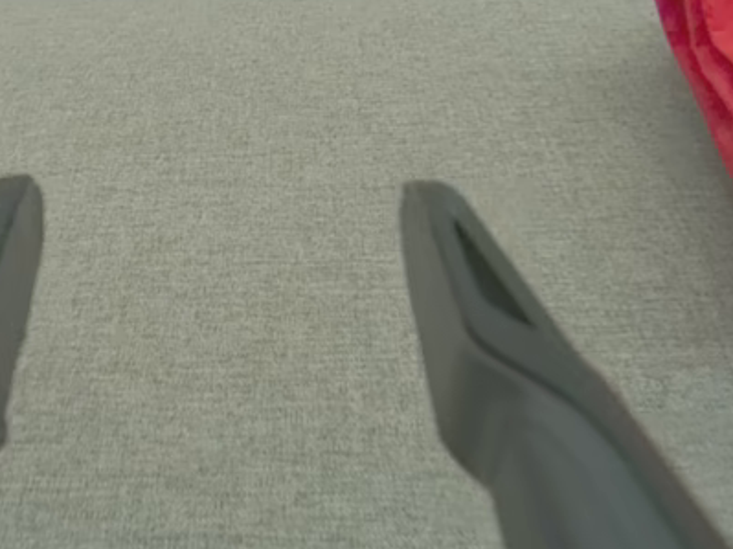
Compared to the spot at (259,272), how much farther from the lens is the spot at (54,57)? (Unit: centimetres) Roughly is fine. Answer: approx. 10 centimetres
Along the viewing direction, how far away is the spot at (482,166)? (Unit: centimetres) Roughly is fine. Answer: approx. 30 centimetres
Is the spot at (722,239) farther from the camera than the spot at (484,74), or is it the other way around? Answer: the spot at (484,74)
how much behind the spot at (217,305) is the spot at (294,21)
(Unit: centimetres) Roughly is fine. Answer: approx. 13 centimetres
